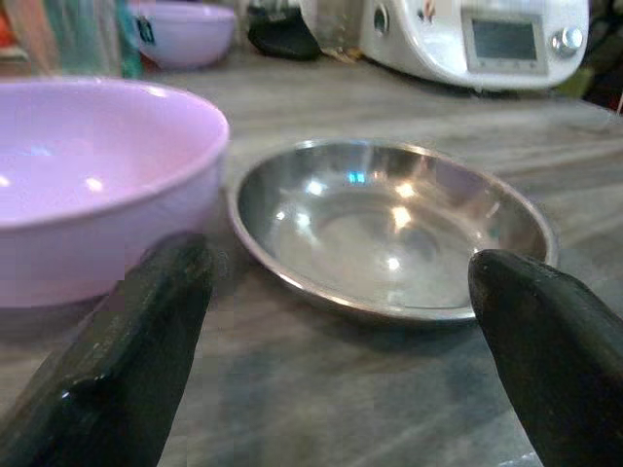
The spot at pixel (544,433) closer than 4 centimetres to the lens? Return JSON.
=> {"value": false}
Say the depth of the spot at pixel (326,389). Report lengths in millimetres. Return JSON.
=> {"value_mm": 140}
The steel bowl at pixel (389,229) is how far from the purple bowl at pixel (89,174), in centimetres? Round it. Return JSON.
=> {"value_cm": 16}
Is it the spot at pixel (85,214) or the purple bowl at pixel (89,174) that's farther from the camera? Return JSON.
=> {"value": "purple bowl at pixel (89,174)"}
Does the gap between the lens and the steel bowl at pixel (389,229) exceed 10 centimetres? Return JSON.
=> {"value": true}
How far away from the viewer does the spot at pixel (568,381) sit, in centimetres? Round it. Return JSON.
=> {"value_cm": 7}
